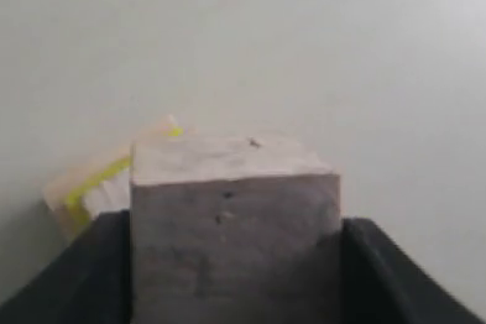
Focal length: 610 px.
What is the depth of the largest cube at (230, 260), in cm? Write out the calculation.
True size ~ 3.7 cm
Edge pixels: (132, 263), (337, 257)
Apparent size = sqrt((337 - 132)**2 + (263 - 257)**2) = 205 px
Depth = focal length * true size / apparent size = 610 * 3.7 / 205 = 11.0 cm
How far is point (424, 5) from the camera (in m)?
0.496
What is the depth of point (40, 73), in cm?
40.7
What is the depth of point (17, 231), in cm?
38.3
